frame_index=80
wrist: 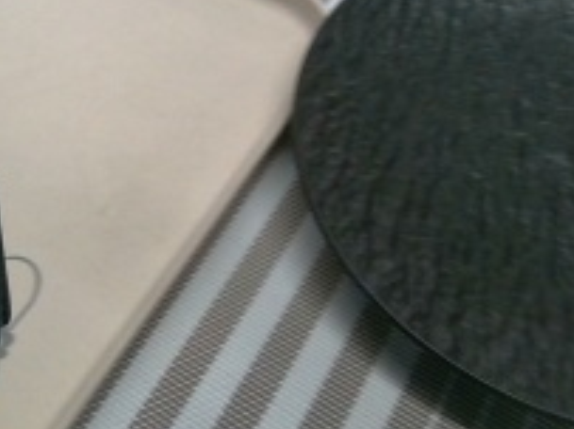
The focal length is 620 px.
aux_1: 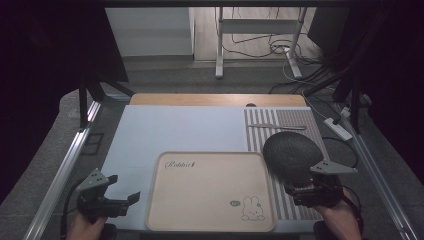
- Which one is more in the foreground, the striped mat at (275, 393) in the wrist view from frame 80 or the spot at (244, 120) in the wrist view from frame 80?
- The striped mat at (275, 393) in the wrist view from frame 80
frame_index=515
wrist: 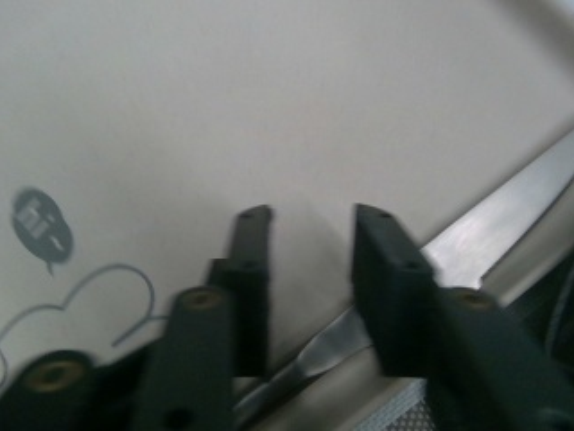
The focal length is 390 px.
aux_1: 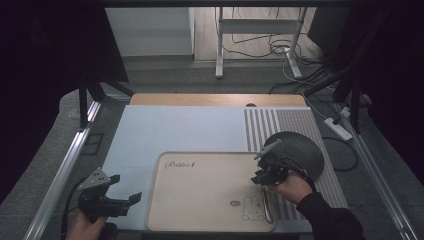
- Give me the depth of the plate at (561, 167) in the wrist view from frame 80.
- 233mm
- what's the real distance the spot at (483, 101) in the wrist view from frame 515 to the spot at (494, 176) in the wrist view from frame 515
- 26mm
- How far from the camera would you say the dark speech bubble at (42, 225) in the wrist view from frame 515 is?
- 139mm
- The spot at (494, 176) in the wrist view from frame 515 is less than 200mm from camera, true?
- Yes
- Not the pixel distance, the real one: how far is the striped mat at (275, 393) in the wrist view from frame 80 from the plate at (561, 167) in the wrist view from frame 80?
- 133mm
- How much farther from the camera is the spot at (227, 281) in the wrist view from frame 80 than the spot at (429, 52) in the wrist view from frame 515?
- 82mm
